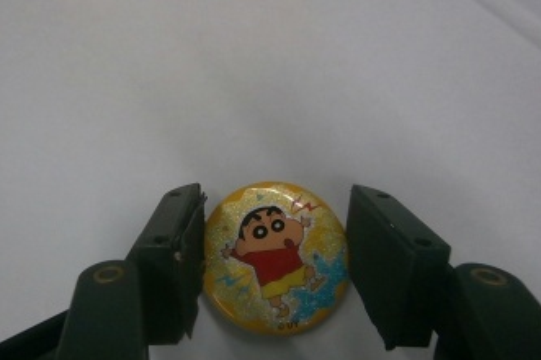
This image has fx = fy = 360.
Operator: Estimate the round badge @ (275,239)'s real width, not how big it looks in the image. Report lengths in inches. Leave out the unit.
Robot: 1.4
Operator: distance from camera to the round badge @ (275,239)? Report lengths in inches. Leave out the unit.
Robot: 3.4
